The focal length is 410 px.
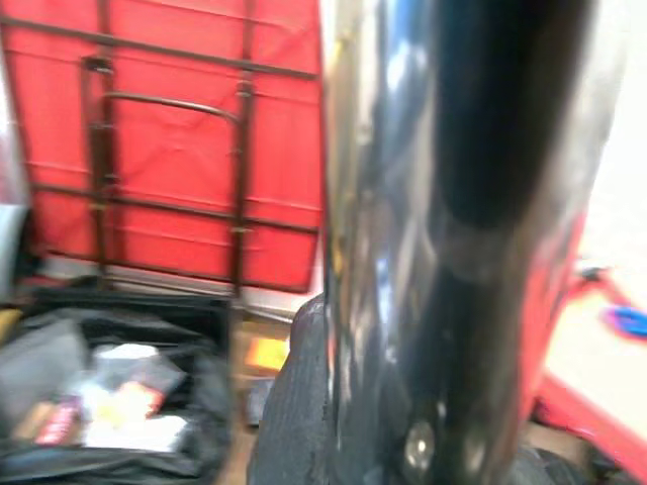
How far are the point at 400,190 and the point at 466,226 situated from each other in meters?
0.013

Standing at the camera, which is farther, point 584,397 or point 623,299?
point 623,299

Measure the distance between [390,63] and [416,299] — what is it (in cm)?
4.1

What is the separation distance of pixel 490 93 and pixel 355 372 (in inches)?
2.24

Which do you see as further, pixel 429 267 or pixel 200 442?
pixel 200 442

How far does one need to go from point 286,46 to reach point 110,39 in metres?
0.406

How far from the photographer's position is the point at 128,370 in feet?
2.845

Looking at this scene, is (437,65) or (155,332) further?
(155,332)

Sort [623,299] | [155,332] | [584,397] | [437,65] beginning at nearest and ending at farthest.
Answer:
[437,65], [584,397], [623,299], [155,332]

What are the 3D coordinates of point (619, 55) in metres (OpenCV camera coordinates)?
(0.048, -0.030, 0.068)

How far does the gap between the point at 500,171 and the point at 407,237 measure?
0.062 feet

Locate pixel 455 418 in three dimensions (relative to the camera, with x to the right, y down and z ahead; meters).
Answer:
(0.025, 0.035, 0.079)

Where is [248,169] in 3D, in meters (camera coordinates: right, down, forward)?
(-0.199, -0.174, 1.076)

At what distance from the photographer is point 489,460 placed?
3.20 inches

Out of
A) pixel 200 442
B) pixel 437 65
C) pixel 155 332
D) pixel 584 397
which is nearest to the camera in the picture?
pixel 437 65

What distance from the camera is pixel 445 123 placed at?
6.5 centimetres

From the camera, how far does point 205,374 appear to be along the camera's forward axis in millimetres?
849

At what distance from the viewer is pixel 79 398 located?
0.854 m

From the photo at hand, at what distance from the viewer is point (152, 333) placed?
3.004 ft

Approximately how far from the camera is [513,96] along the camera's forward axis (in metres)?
0.062

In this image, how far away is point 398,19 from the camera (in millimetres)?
64

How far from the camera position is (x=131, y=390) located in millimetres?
864

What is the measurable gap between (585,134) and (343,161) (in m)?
0.042
